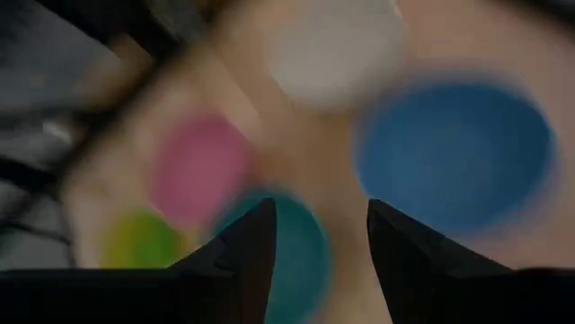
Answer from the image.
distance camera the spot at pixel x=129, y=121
519 mm.

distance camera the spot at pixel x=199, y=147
415 mm.

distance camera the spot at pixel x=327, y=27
391 mm.

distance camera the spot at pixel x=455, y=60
314 mm.

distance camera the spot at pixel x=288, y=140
375 mm.

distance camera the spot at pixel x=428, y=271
64 mm.

